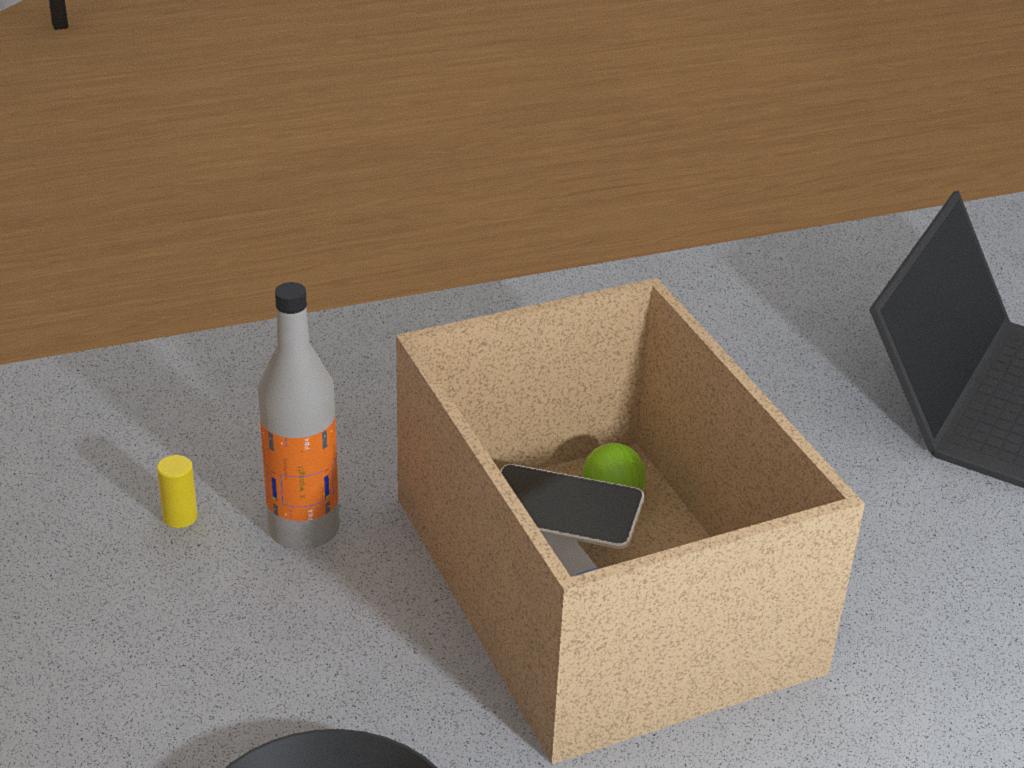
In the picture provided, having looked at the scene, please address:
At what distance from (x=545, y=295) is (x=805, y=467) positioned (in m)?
0.666

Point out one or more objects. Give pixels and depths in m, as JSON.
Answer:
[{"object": "bottle", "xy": [298, 432], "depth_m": 1.641}, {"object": "phone", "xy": [577, 505], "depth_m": 1.720}]

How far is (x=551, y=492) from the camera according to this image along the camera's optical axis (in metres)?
1.735

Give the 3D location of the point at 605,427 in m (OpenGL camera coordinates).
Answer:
(0.105, -0.049, -1.855)

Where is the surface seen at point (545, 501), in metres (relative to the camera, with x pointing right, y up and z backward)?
(0.035, -0.123, -1.728)

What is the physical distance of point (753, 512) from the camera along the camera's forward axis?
1662 mm

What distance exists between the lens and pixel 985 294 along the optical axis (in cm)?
205.8

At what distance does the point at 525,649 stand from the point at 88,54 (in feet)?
9.917

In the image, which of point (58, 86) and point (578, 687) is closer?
point (578, 687)

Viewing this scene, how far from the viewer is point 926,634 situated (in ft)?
5.458

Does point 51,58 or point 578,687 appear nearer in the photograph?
point 578,687

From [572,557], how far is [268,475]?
32.3 cm

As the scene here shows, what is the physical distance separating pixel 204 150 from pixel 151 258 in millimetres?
463

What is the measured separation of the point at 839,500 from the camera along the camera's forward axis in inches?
59.09

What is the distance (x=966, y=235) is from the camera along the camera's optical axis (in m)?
2.042

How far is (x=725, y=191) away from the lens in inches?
144.79

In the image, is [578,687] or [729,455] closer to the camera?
[578,687]

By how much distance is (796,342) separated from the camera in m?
2.071
